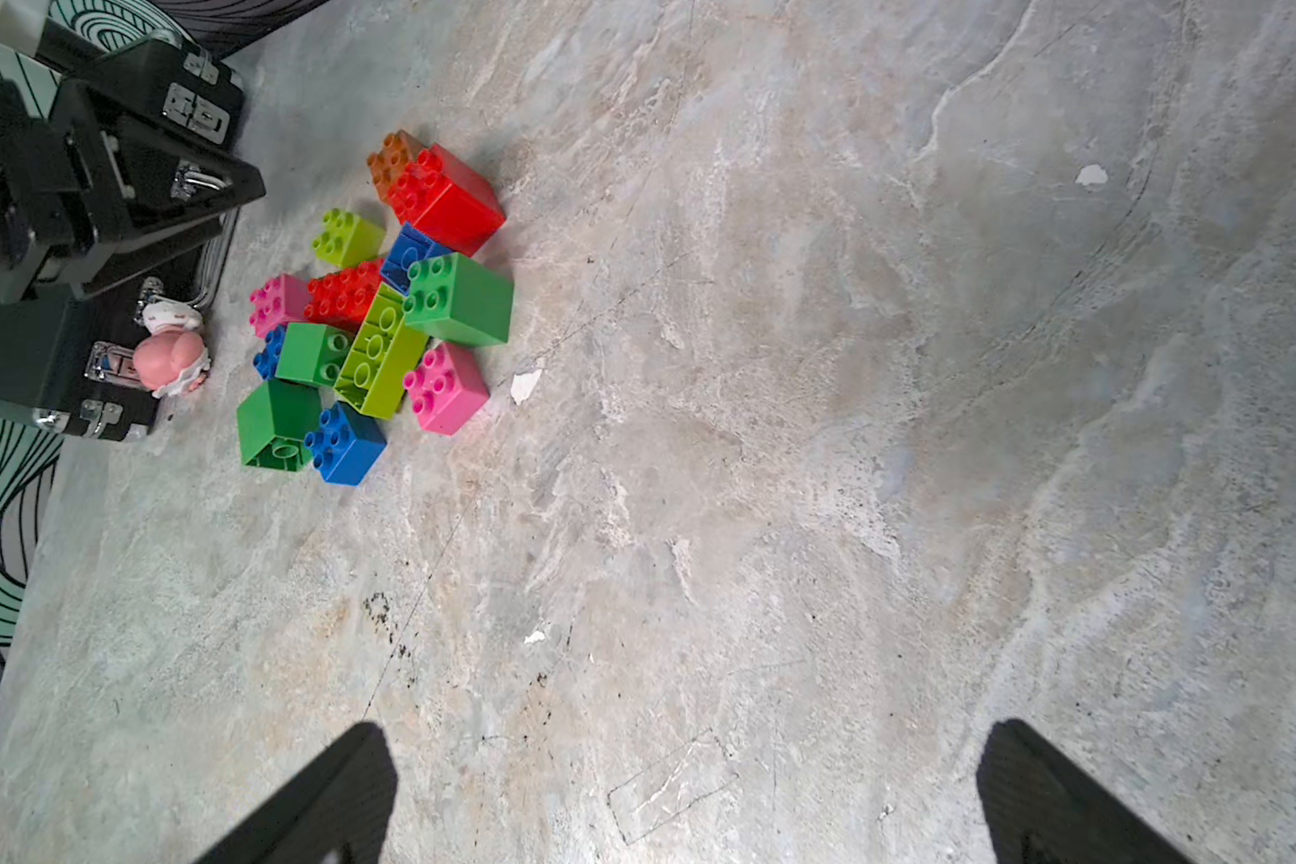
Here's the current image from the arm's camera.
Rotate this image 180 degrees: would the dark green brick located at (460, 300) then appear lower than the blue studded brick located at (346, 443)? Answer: Yes
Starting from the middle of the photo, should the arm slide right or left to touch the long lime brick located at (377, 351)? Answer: Left
